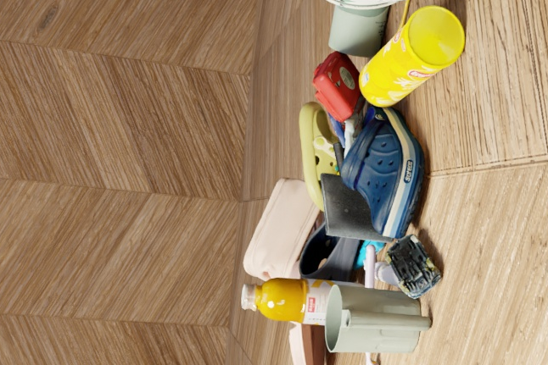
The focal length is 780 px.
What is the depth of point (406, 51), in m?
0.939
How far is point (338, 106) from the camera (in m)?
1.152
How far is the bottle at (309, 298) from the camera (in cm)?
115.7
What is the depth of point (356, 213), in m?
1.099
